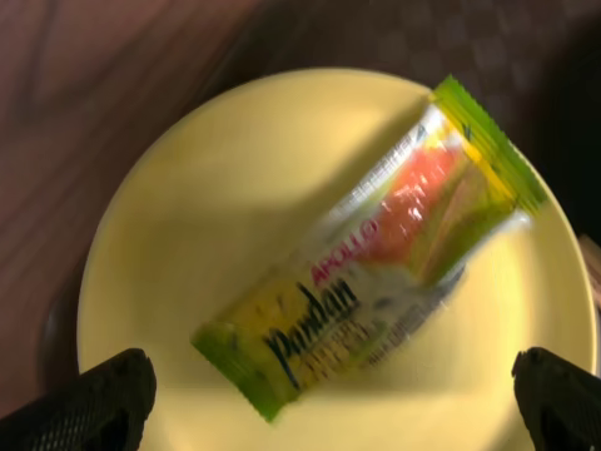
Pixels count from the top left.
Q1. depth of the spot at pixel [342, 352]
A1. 13.9 centimeters

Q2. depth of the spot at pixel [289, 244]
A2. 17.1 centimeters

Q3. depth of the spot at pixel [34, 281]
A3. 20.3 centimeters

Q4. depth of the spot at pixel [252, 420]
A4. 16.2 centimeters

